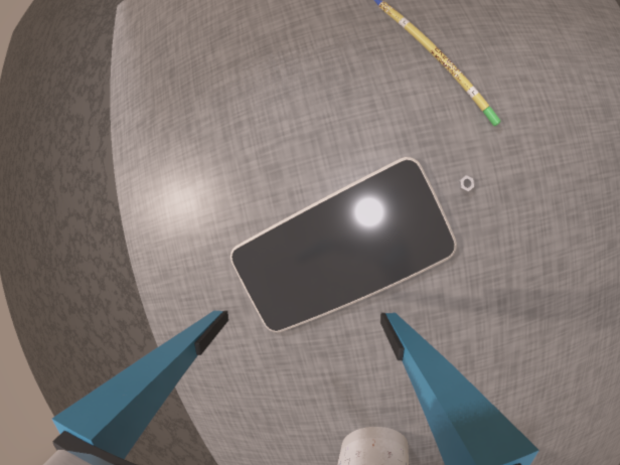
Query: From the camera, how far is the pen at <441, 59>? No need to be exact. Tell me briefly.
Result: Looks like 6 in.
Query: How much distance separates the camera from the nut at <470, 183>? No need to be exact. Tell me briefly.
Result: Depth: 7 in.
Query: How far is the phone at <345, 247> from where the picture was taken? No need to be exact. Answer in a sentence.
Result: The phone at <345, 247> sits about 7 in away.
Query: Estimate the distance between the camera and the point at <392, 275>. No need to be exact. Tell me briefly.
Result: Roughly 7 in from the viewpoint.
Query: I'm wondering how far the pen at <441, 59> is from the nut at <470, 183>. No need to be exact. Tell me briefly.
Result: Approximately 4 in.
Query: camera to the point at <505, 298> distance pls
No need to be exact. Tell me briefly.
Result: Estimated at 7 in.
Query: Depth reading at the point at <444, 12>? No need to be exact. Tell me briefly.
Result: Depth: 6 in.
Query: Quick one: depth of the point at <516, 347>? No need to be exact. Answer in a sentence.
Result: It's roughly 7 in from the lens.
